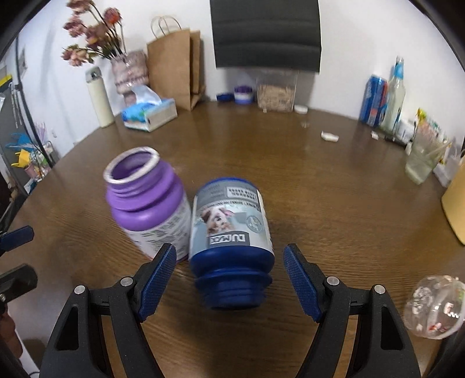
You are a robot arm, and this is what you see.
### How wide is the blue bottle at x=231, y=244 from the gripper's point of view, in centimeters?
5.8 cm.

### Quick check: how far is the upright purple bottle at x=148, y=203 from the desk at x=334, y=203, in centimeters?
20.9 cm.

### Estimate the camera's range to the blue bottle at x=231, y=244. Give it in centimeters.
10.8 cm.

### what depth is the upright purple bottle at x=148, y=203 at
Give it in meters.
0.111 m.

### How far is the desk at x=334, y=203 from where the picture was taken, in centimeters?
20.1 cm.

